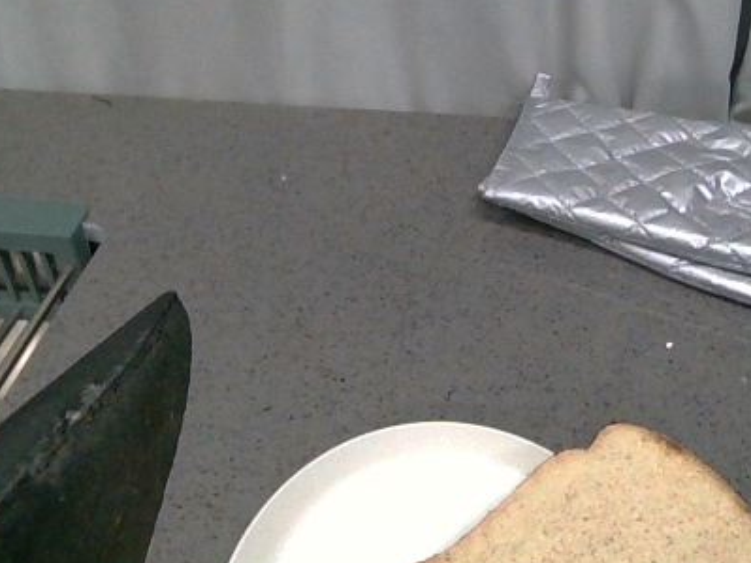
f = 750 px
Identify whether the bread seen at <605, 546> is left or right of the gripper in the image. Right
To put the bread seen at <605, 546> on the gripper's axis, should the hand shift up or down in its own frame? Down
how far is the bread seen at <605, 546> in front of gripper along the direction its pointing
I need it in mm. Approximately 111 millimetres
